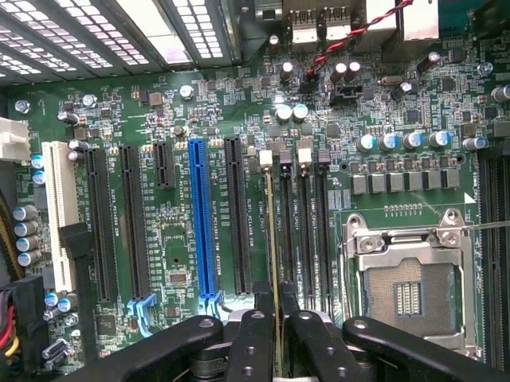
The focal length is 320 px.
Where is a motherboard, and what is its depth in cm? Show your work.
Pixel: (213, 181)
Edges: (36, 211), (478, 197)
Apparent span = √((478 − 36)² + (211 − 197)²) = 442 px
Physical span ≈ 26.3 cm
Distance from the camera = focal length × physical span ÷ apparent span = 320 × 26.3 ÷ 442 = 19.0 cm
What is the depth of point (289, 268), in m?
0.18
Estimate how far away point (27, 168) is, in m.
0.19
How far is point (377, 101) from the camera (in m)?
0.18
